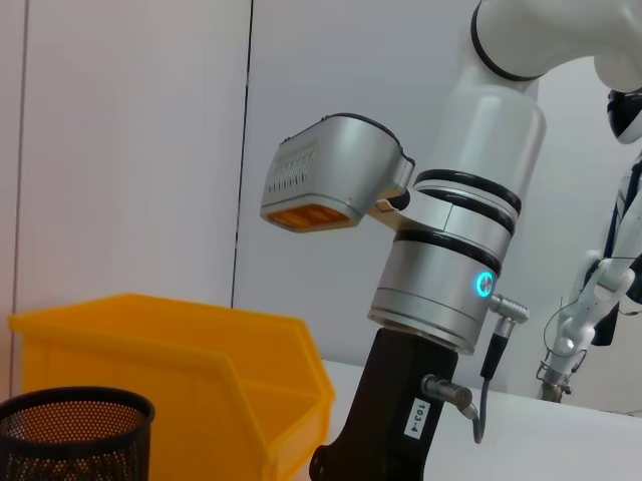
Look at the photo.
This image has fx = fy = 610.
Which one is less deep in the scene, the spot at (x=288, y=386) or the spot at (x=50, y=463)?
the spot at (x=50, y=463)
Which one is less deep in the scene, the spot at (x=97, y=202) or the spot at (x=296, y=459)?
the spot at (x=296, y=459)
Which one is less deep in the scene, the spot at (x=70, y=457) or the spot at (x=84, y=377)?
the spot at (x=70, y=457)
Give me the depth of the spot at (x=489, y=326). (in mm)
780 millimeters
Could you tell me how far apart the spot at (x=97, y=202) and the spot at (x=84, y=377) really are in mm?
233 millimeters
